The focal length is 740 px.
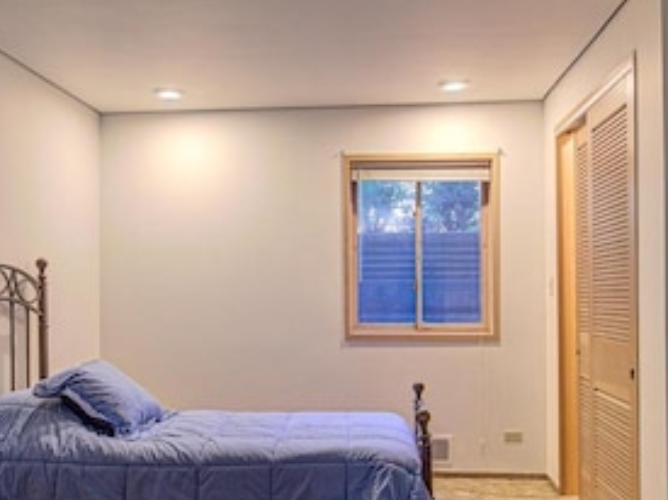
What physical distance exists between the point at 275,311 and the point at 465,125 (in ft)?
6.05

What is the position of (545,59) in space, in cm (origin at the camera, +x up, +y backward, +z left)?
(106, -420, -118)

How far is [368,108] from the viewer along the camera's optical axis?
5174 millimetres

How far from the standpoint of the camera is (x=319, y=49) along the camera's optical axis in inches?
155

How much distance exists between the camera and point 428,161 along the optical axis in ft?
16.9

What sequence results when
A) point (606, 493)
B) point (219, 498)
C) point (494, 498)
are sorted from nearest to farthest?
point (219, 498)
point (606, 493)
point (494, 498)

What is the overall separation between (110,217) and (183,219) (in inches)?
20.8

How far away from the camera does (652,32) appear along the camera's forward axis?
3.04 metres

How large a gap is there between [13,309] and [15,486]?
4.19 ft

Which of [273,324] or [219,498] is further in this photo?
[273,324]

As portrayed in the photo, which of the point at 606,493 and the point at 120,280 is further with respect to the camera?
the point at 120,280

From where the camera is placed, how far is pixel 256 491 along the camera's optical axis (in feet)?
9.44

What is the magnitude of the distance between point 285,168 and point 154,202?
961 millimetres

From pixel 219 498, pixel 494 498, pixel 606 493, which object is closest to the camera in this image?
pixel 219 498

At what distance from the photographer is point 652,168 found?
3055 mm

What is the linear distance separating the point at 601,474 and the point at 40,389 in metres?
2.83

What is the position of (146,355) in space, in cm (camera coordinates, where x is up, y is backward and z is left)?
(-75, -517, 133)

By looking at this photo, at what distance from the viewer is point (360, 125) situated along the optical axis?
5.16 meters

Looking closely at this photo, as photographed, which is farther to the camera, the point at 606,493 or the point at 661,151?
the point at 606,493

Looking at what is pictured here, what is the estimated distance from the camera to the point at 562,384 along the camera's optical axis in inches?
186

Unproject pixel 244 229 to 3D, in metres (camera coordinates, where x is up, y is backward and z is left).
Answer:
(0.14, -5.18, 0.64)

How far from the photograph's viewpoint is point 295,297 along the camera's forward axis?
5.13 metres

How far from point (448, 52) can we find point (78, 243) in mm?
2665
